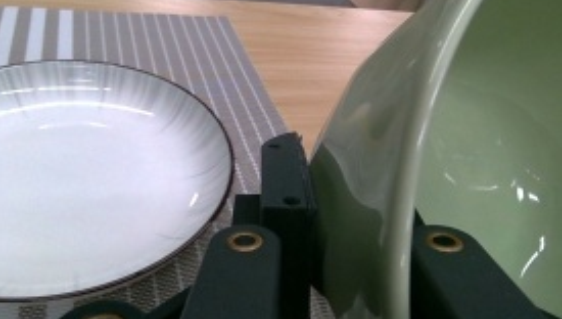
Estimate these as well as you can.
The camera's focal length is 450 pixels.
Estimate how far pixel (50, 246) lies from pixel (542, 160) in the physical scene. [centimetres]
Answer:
21.7 centimetres.
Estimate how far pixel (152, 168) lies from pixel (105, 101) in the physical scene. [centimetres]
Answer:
6.5 centimetres.
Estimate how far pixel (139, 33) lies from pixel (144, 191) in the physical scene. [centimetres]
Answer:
20.3 centimetres.
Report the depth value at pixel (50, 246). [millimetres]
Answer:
222 millimetres.
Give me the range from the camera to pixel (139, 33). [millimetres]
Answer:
404 millimetres.
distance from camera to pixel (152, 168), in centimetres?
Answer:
27.4 centimetres.
